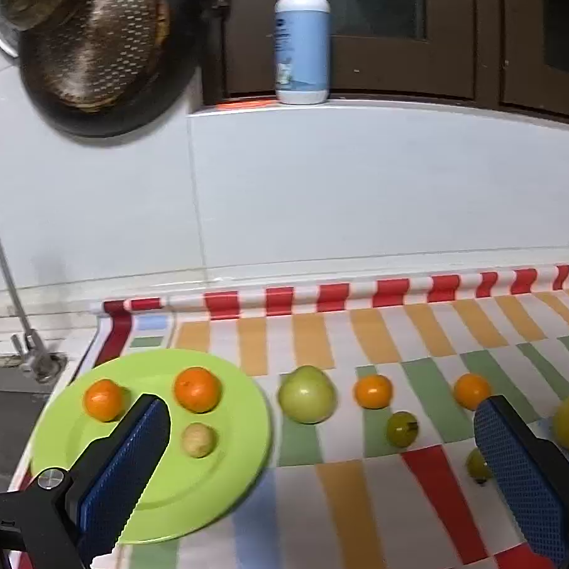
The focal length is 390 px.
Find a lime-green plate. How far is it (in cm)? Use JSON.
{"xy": [226, 492], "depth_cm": 24.2}
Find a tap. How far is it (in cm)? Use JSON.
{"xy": [0, 253], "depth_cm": 30.6}
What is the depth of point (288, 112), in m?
0.39
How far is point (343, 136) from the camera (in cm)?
40.7
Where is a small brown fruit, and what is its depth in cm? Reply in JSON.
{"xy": [199, 440], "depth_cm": 27.5}
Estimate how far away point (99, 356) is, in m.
0.40
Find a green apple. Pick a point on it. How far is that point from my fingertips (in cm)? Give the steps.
Where the fingertips would meet: at (321, 391), depth ≈ 13.1 cm
Green apple: at (306, 395), depth ≈ 30.6 cm
Ahead = object depth − fingertip depth = 30.6 − 13.1 = 17.5 cm
Right of the fingertips ≈ -1.2 cm
Down from the fingertips ≈ 5.0 cm
Straight-line distance = √(ahead² + right² + down²) = √(17.5² + (-1.2)² + 5.0²) = 18.2 cm
